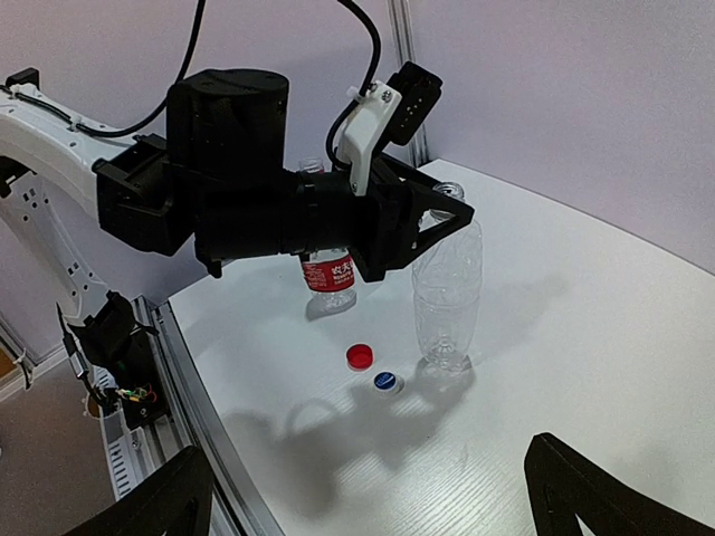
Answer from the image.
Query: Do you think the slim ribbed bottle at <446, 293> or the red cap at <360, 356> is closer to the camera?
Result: The slim ribbed bottle.
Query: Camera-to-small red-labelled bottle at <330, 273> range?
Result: Approximately 51.5 cm.
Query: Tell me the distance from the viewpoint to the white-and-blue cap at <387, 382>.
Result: Approximately 43.8 cm.
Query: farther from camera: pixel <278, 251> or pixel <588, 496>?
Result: Pixel <278, 251>.
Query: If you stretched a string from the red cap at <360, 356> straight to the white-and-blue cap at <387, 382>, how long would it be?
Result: Approximately 5.2 cm.
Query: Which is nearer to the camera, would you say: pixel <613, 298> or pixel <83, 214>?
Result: Pixel <613, 298>.
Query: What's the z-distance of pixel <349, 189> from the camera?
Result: Approximately 27.1 cm.
